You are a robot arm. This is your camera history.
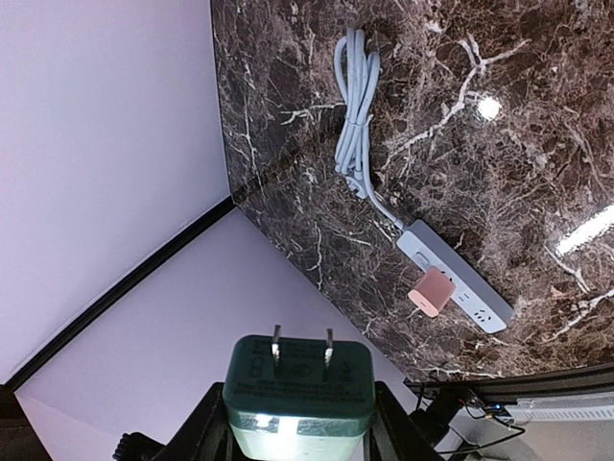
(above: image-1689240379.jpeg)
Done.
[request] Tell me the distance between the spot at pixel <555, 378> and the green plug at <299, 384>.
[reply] The direct distance between the spot at pixel <555, 378> and the green plug at <299, 384> works out to 462 millimetres.
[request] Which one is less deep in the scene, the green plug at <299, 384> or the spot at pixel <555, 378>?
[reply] Of the green plug at <299, 384> and the spot at pixel <555, 378>, the camera is closer to the green plug at <299, 384>.
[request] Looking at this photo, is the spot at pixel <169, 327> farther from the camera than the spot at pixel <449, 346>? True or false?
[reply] True.
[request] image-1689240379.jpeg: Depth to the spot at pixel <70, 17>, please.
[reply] The depth of the spot at pixel <70, 17> is 286 millimetres.
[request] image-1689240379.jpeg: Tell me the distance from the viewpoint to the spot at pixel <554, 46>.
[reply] The photo places the spot at pixel <554, 46> at a depth of 150 millimetres.
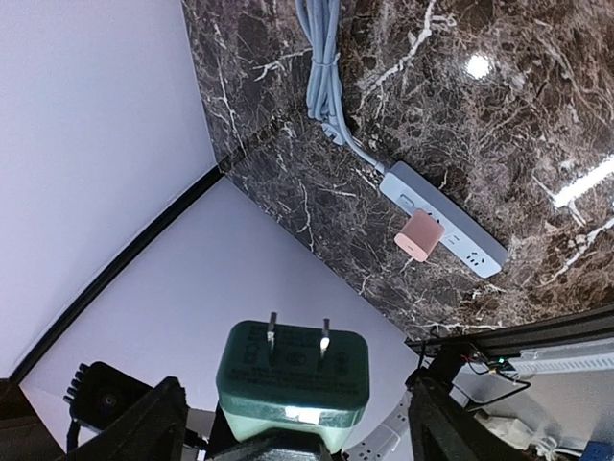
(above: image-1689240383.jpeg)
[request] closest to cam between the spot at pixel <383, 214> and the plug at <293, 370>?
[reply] Measured from the camera, the closer of the spot at pixel <383, 214> and the plug at <293, 370> is the plug at <293, 370>.
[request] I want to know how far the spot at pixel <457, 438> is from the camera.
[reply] From where the picture was taken, the spot at pixel <457, 438> is about 61 millimetres away.
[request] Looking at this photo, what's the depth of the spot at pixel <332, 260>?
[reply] The spot at pixel <332, 260> lies at roughly 781 millimetres from the camera.
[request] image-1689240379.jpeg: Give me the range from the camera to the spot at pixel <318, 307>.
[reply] From where the picture was taken, the spot at pixel <318, 307> is about 878 millimetres away.
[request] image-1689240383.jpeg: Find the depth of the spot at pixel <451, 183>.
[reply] The z-distance from the camera to the spot at pixel <451, 183> is 329 millimetres.
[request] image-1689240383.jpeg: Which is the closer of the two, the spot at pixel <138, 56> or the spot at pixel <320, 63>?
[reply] Comparing the spot at pixel <138, 56> and the spot at pixel <320, 63>, the smaller distance from the camera belongs to the spot at pixel <320, 63>.
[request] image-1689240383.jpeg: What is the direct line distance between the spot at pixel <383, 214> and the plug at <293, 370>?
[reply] The distance separating the spot at pixel <383, 214> and the plug at <293, 370> is roughly 419 millimetres.
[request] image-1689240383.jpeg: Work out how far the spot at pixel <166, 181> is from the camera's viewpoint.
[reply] The distance from the camera to the spot at pixel <166, 181> is 801 millimetres.
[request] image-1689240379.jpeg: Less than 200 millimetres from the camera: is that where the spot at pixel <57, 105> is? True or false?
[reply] False.
